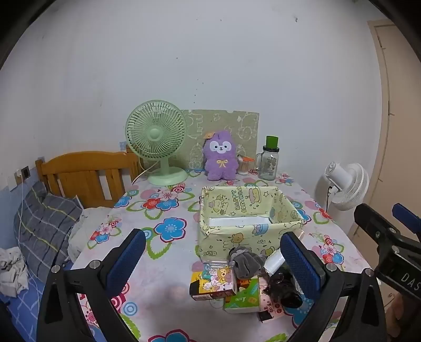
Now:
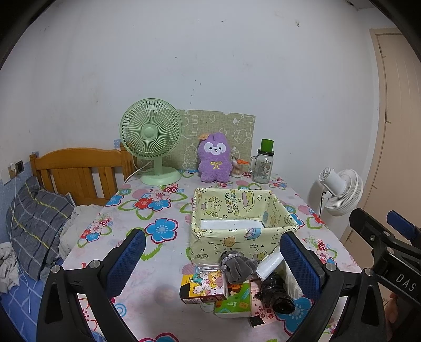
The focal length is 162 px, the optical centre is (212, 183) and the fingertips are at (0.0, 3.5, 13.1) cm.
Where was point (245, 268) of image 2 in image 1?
[253, 263]
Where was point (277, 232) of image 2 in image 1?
[283, 227]
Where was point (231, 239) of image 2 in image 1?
[239, 235]
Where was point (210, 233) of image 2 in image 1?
[219, 230]
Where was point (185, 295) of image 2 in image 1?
[195, 292]
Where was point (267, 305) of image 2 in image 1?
[276, 299]
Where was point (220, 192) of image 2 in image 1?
[227, 190]
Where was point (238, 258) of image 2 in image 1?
[246, 254]
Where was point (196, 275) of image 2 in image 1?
[206, 272]
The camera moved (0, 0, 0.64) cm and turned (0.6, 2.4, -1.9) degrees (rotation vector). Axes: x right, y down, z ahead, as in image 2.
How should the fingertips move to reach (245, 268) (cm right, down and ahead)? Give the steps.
Same point in image 1: (253, 263)
Lens distortion: too large to triangulate
Estimated depth ~ 21.6 cm
Right of the camera ~ 4.9 cm
Down from the camera ~ 12.6 cm
From the fingertips = (right, down, depth) - fingertips = (4.9, 12.6, 21.6) - (0.0, 3.5, 13.1) = (4.9, 9.1, 8.5) cm
If I closed now, would that point be between the fingertips? no
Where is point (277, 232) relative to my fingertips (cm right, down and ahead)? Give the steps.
Same point in image 1: (283, 227)
Lens distortion: small
Corrected for the turn = (283, 227) rotated by (-0.6, -2.4, 1.9) degrees = (274, 230)
Parallax in x = 274 - 277 = -3 px, too small to triangulate
Estimated depth ~ 25.5 cm
Right of the camera ~ 11.2 cm
Down from the camera ~ 8.3 cm
From the fingertips = (right, down, depth) - fingertips = (11.2, 8.3, 25.5) - (0.0, 3.5, 13.1) = (11.2, 4.8, 12.4) cm
If I closed now, would that point be between the fingertips? no
